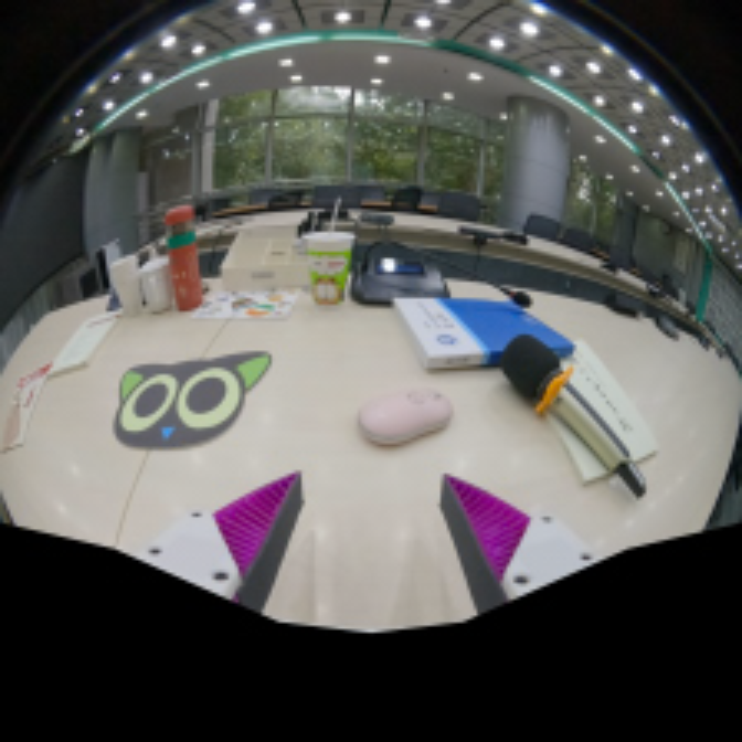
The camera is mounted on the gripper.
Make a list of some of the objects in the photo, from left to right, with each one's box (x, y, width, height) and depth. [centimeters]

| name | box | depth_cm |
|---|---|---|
| cat face mouse pad | [113, 351, 159, 99] | 29.0 |
| white mug | [139, 258, 33, 57] | 44.8 |
| red bottle | [166, 205, 36, 106] | 41.0 |
| colorful sticker sheet | [192, 288, 106, 33] | 52.8 |
| beige box | [222, 225, 86, 67] | 60.0 |
| green and white cup | [305, 232, 49, 73] | 45.6 |
| pink computer mouse | [358, 388, 96, 56] | 28.0 |
| blue and white book | [394, 298, 179, 70] | 42.4 |
| black microphone | [460, 225, 70, 20] | 150.4 |
| black microphone | [497, 285, 36, 23] | 51.4 |
| black microphone | [500, 335, 146, 162] | 30.9 |

